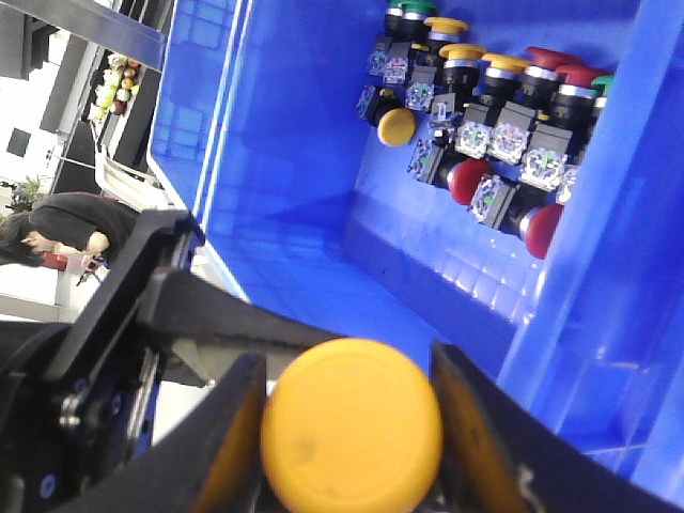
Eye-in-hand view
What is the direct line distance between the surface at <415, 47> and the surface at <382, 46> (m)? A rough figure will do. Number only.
0.05
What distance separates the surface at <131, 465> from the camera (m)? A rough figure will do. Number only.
0.07
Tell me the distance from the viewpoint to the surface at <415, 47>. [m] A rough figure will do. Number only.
0.48
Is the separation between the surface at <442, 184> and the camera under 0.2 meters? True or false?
False
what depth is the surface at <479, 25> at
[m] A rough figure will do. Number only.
0.44
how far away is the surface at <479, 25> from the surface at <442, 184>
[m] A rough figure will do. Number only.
0.14
